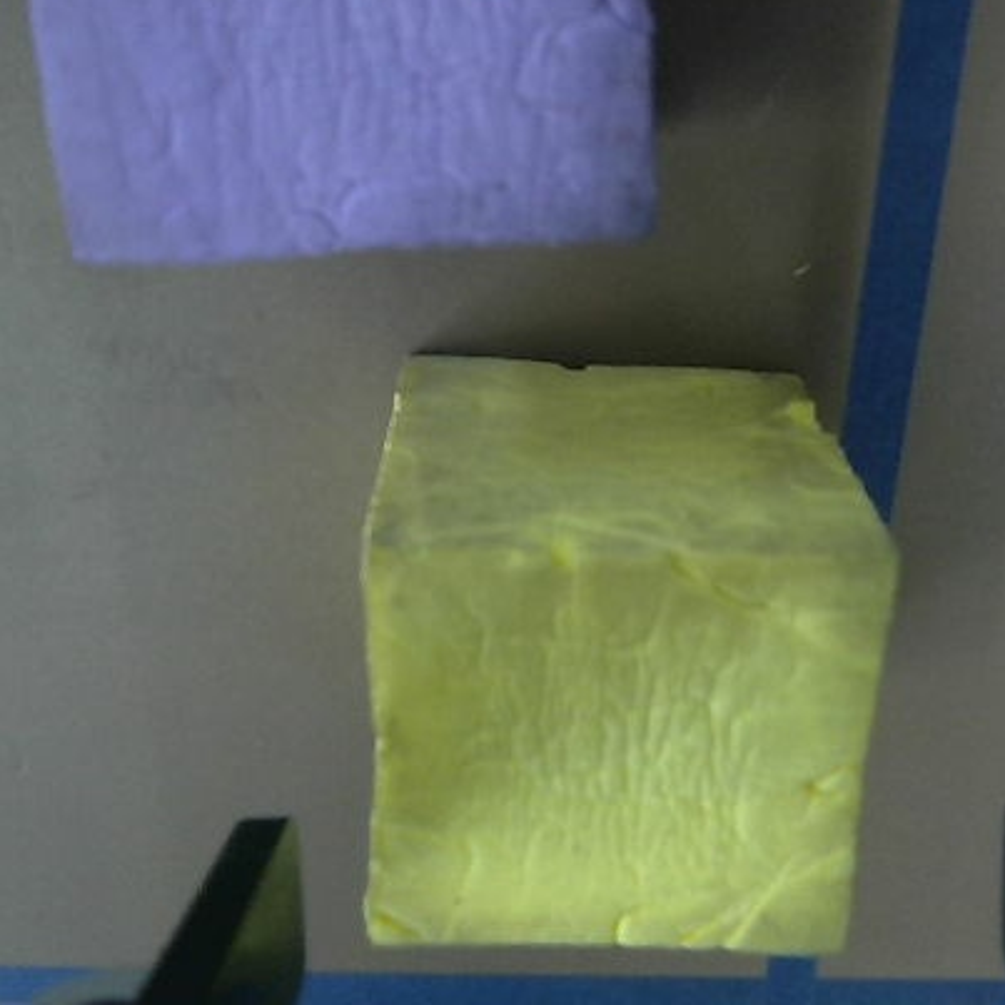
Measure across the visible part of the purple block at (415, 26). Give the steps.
Physical size ≈ 5.6 cm
Edge pixels: (37, 37), (650, 20)
Size in the image = √((650 - 37)² + (37 - 20)²) = 613 px
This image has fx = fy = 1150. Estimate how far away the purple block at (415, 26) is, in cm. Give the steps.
Distance = focal length × physical size / size in the image = 1150 × 5.6 / 613 = 10.5 cm
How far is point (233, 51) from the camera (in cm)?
10.7
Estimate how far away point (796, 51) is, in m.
0.16
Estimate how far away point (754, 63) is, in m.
0.16
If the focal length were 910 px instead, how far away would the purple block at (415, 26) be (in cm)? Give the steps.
Distance = focal length × physical size / size in the image = 910 × 5.6 / 613 = 8.3 cm
